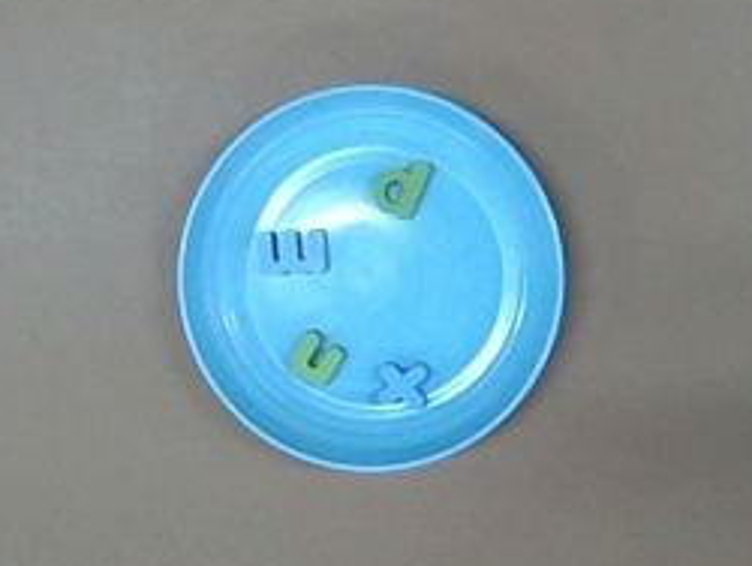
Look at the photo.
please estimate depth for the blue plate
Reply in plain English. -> Estimated at 62 cm.
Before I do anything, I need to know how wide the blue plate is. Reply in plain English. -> 20 cm wide.
